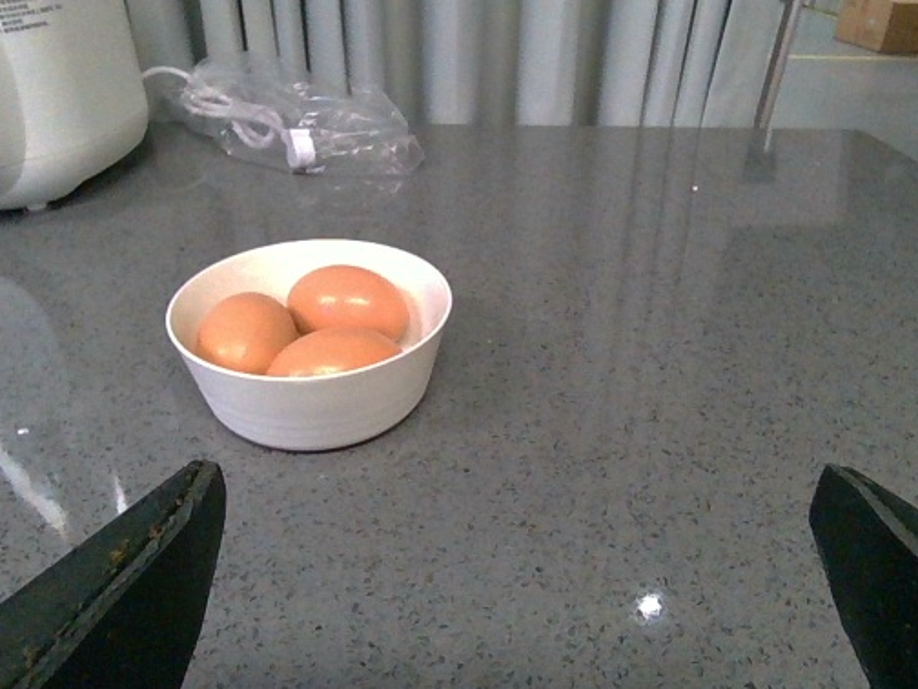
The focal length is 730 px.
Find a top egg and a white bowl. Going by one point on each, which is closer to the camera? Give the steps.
Top egg: pixel (334, 296), depth ~ 33.1 cm
White bowl: pixel (326, 412), depth ~ 27.3 cm
Depths: 27.3 < 33.1
Closer to the camera: white bowl
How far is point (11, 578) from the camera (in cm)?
23.9
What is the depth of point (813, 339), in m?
0.37
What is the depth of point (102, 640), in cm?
7.3
